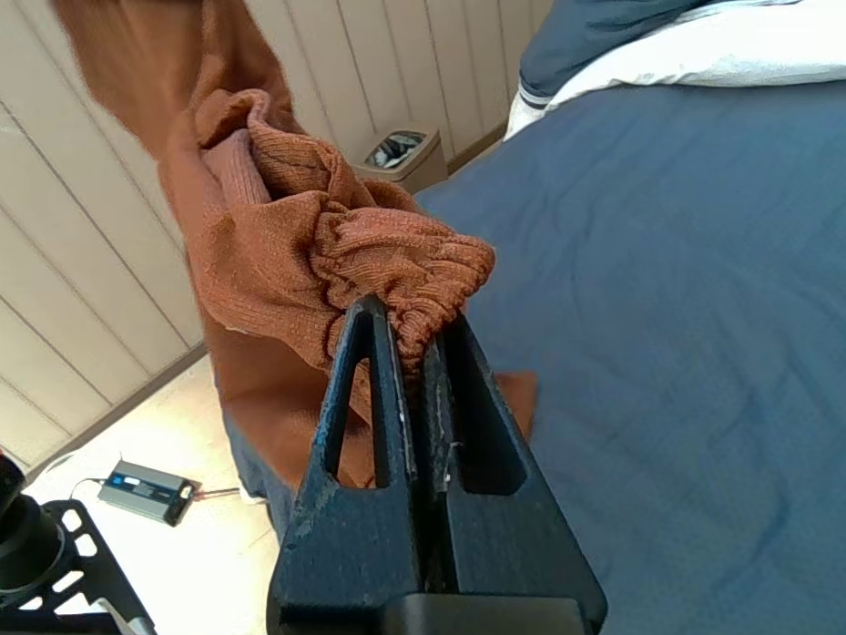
### Looking at the picture, what's the actual width of the small grey box near x=146, y=491 (meters)? Return JSON.
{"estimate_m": 0.11}

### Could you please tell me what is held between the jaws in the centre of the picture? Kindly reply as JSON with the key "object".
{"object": "reddish-brown ribbed fabric garment"}

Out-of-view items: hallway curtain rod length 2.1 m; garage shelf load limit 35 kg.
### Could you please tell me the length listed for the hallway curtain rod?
The hallway curtain rod is listed as 2.1 m long.

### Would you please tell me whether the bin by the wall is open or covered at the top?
The bin is open at the top.

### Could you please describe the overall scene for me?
A black gripper is in the foreground beside a bed with blue bedding, with bunched fabric at its tips. Behind it are a pale panelled wall and a bin, and a grey metal device with cables sits on the light floor at the lower left.

